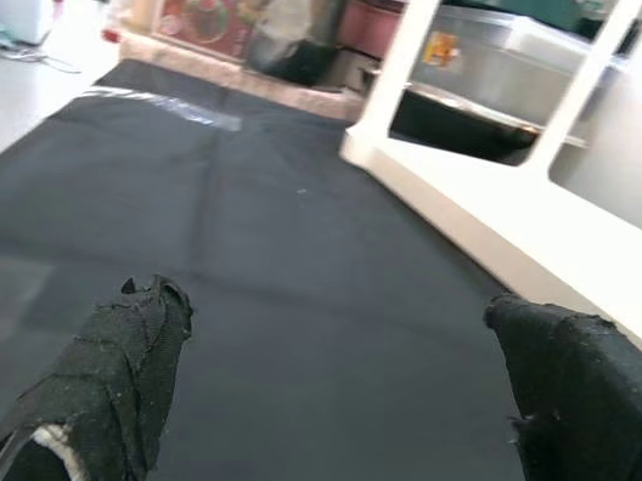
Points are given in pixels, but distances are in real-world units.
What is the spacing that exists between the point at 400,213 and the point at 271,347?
0.930ft

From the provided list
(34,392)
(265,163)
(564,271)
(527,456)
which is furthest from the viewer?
(265,163)

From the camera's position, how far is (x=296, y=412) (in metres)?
0.208

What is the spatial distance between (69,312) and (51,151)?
7.21 inches

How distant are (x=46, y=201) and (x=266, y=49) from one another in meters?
0.745

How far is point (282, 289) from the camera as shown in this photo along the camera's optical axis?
0.950ft

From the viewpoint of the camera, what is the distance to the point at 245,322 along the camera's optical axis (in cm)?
25.1

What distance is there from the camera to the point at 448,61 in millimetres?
822

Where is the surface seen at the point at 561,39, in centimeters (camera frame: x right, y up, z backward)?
(36.0, 30.2, -75.3)

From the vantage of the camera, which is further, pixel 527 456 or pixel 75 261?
pixel 75 261

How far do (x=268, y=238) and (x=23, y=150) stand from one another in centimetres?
17.9

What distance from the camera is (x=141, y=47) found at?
87.8cm

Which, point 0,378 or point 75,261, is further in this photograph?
point 75,261

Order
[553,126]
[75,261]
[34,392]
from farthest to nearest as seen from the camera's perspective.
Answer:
[553,126] > [75,261] > [34,392]

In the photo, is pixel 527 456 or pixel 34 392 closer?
pixel 34 392

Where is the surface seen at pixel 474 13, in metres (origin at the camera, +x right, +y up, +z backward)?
(0.238, 0.351, -0.775)

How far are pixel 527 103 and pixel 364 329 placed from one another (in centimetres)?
65.0

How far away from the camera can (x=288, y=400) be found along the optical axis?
0.695ft

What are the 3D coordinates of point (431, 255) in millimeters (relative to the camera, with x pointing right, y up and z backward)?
(92, -13, -417)

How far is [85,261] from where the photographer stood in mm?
256

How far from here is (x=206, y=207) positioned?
35.5cm

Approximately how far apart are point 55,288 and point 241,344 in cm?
9.1

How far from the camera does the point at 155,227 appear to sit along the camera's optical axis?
0.310 meters
